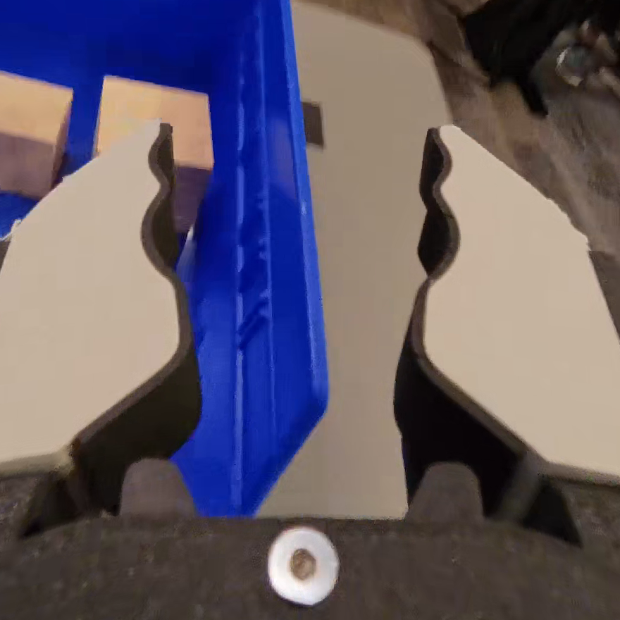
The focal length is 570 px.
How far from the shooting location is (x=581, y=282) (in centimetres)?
8.6

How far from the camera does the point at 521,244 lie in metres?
0.091

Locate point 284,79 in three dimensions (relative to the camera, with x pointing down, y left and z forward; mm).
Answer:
(-99, 11, 227)

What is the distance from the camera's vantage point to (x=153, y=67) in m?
0.343

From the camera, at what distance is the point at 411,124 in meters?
0.422

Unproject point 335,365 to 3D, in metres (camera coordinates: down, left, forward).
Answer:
(0.023, -0.012, 0.288)

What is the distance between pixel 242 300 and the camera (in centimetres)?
21.6

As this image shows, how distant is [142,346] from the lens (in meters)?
0.075

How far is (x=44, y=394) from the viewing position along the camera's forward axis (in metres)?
0.071

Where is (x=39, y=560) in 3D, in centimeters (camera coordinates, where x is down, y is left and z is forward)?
(2.1, 2.4, 5.5)

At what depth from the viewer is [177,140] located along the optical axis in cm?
24.7

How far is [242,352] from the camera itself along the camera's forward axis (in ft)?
0.679
